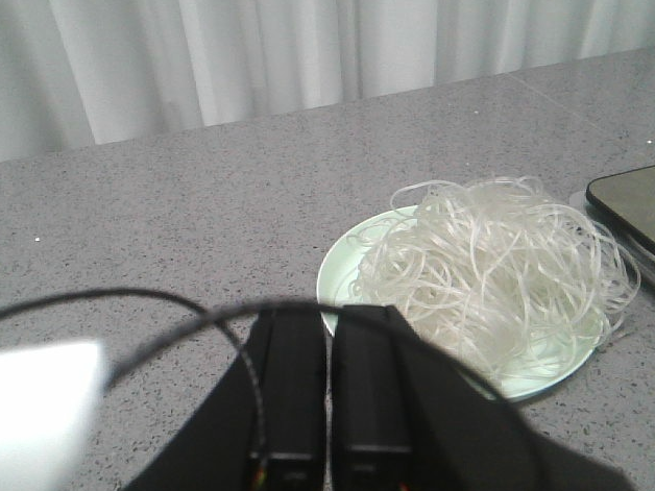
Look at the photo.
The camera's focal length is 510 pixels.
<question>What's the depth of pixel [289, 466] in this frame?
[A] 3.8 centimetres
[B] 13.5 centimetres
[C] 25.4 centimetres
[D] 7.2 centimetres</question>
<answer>D</answer>
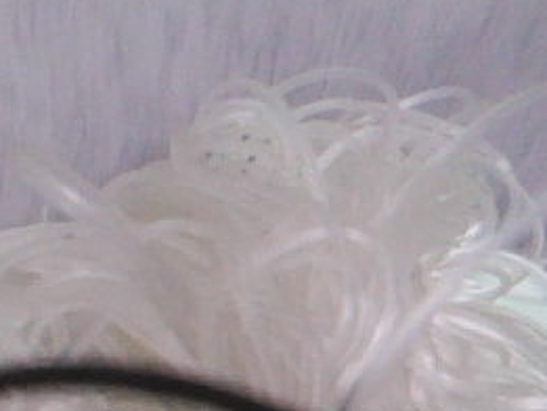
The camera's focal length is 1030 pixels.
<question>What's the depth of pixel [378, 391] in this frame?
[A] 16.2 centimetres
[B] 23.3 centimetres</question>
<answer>A</answer>
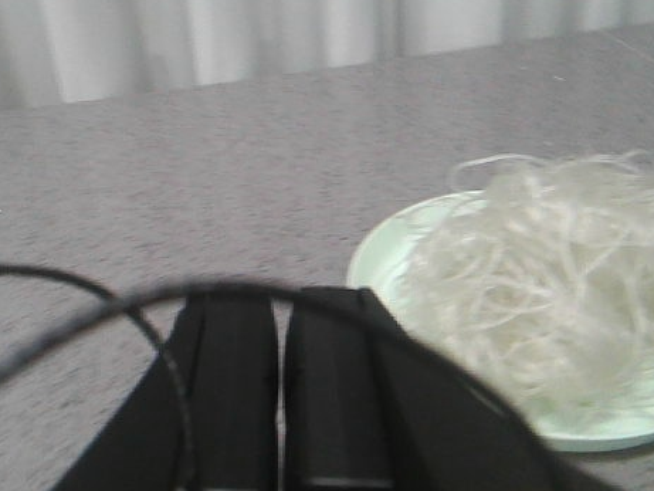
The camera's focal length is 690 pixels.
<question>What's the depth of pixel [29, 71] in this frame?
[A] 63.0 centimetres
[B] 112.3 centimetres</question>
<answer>A</answer>
